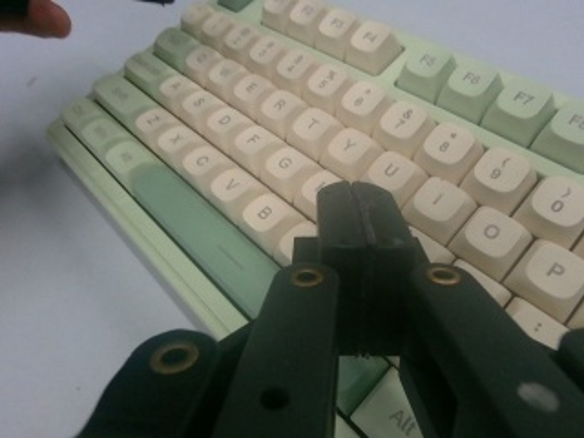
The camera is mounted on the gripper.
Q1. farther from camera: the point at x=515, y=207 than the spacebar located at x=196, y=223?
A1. Nope.

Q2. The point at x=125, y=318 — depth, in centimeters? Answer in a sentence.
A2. The estimated depth of the point at x=125, y=318 from the camera is 16.1 cm.

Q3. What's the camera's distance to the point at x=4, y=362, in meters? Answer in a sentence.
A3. Measured from the camera, the point at x=4, y=362 is 0.164 m away.

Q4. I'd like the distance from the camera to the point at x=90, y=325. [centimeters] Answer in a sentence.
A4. The range from the camera to the point at x=90, y=325 is 16.4 cm.

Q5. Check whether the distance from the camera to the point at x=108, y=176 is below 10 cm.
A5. Nope.

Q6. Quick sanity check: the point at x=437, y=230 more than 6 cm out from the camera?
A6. Yep.

